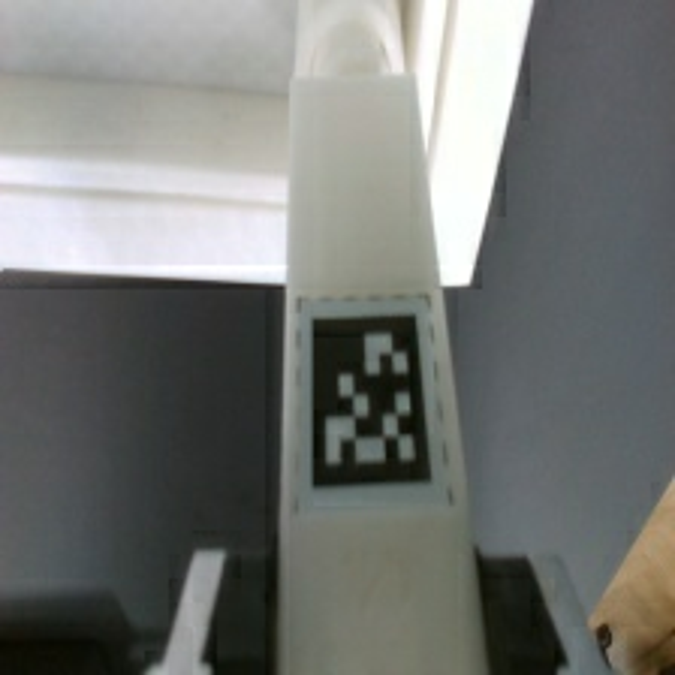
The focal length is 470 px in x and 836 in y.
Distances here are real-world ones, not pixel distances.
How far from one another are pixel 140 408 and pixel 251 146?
0.457 feet

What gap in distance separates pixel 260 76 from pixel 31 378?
166mm

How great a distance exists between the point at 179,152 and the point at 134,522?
20.2 cm

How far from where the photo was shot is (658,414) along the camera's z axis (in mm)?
261

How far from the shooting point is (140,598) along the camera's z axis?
1.172 feet

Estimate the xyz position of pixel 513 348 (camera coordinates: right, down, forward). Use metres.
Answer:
(0.085, 0.004, 0.236)

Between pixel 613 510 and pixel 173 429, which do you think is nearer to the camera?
pixel 173 429

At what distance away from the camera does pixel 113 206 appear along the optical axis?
158 mm

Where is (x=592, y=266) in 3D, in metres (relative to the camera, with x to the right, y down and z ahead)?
(0.111, -0.016, 0.212)

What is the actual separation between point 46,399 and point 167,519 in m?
0.085

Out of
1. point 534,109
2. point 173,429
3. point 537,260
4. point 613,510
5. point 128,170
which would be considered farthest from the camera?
point 613,510

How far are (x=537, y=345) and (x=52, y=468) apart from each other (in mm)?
273

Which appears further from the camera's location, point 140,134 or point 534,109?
point 534,109

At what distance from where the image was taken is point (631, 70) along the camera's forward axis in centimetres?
17.1

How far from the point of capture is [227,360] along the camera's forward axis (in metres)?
0.238

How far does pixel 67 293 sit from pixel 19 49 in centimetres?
7.5

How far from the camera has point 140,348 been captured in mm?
234

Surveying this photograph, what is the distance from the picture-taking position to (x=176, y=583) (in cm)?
34.7

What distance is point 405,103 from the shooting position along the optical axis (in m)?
0.095

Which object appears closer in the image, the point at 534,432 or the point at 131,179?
the point at 131,179

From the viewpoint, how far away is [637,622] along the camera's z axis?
2262 mm

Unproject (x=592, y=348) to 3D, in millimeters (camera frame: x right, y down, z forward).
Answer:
(123, 4, 236)

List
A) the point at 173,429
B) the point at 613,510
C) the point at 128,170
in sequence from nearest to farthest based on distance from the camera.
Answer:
the point at 128,170
the point at 173,429
the point at 613,510
